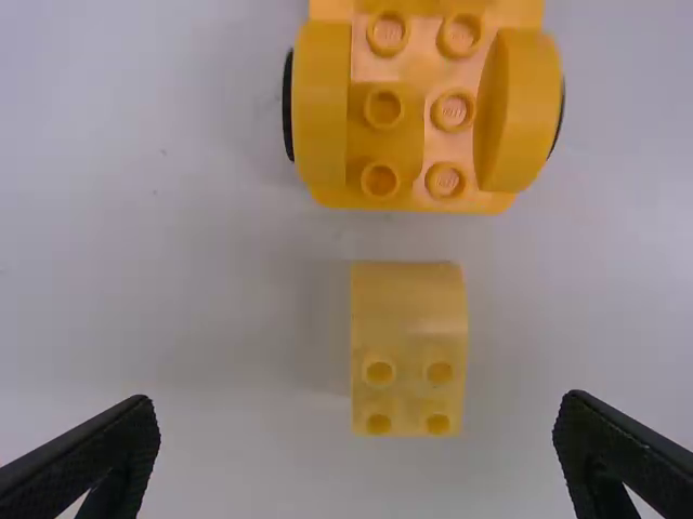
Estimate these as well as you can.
> What gripper opening do I need for the curved yellow block at pixel 410,346? Give it in metres. Round it.
0.03
> If you measured the curved yellow block at pixel 410,346 with a tape, what would you get along its longest side? Give it in metres. Round it.
0.05
